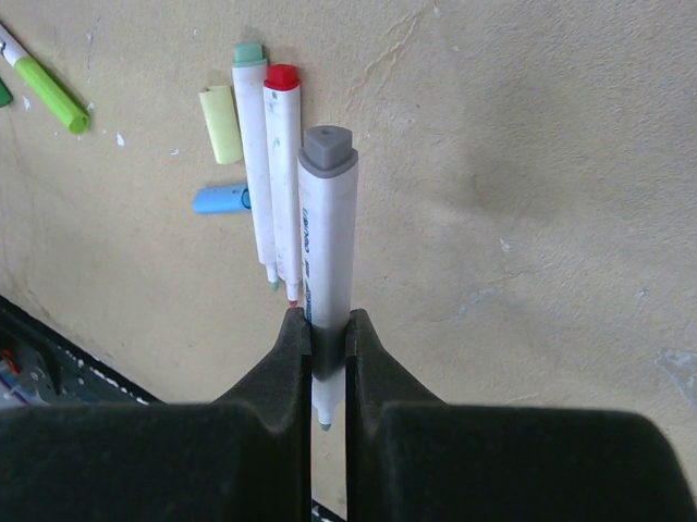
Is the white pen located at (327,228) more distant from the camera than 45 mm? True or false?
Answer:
true
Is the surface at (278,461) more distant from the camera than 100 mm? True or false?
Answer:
false
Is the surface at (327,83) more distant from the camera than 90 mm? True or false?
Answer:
true
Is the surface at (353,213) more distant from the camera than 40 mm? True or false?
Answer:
true
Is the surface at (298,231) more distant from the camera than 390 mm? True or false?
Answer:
false
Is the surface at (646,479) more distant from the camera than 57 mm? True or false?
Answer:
false
